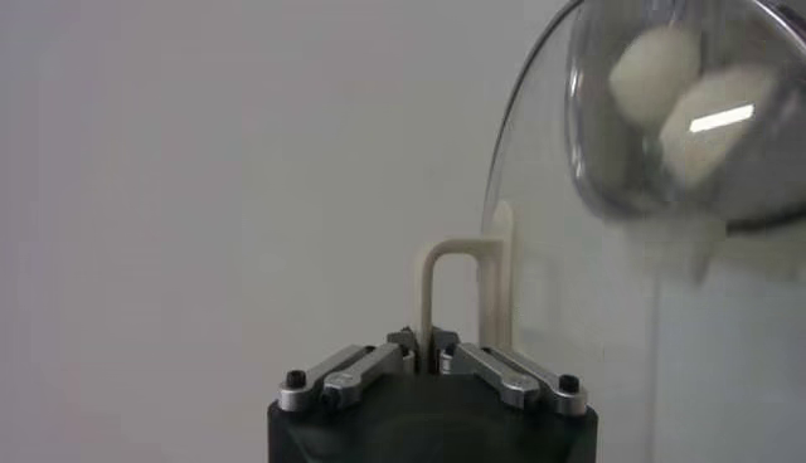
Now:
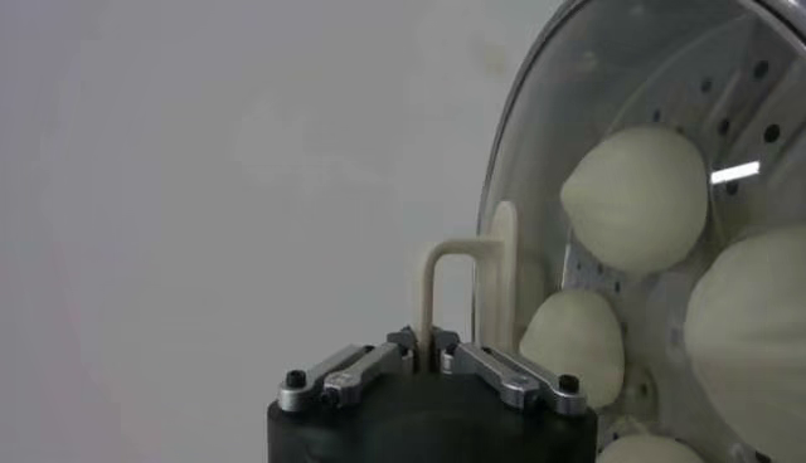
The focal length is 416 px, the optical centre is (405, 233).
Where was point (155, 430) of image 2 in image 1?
[274, 230]
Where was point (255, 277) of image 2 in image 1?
[353, 107]
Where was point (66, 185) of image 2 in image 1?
[195, 28]
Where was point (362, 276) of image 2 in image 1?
[445, 106]
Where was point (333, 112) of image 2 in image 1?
out of view
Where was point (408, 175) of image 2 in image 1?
[488, 18]
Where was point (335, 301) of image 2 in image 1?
[422, 127]
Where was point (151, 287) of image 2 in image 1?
[267, 114]
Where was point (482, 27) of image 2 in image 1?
out of view
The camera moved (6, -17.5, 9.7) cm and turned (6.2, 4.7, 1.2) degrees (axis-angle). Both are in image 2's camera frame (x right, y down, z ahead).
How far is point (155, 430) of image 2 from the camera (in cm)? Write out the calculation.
Match in image 1: (274, 230)
Lens distortion: small
With the camera's turn undone = (274, 230) rotated by (-6.2, -4.7, -1.2) degrees = (235, 279)
Disparity in y = 279 − 430 = -151 px
Pixels from centre = 279 − 233 = 46 px
Depth = (focal length × move down − pixels from centre × move ahead) / disparity = (416 × (-17.5) − 46 × 9.7) / (-151) = (-7280 − 446.2) / (-151) = -7726.2 / (-151) = 51.2 cm
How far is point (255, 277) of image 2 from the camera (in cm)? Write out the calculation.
Match in image 1: (353, 107)
Lens distortion: small
With the camera's turn undone = (353, 107) rotated by (-6.2, -4.7, -1.2) degrees = (318, 155)
Disparity in y = 155 − 277 = -122 px
Pixels from centre = 155 − 233 = -78 px
Depth = (focal length × move down − pixels from centre × move ahead) / disparity = (416 × (-17.5) − (-78) × 9.7) / (-122) = (-7280 − (-756.6)) / (-122) = -6523.4 / (-122) = 53.5 cm
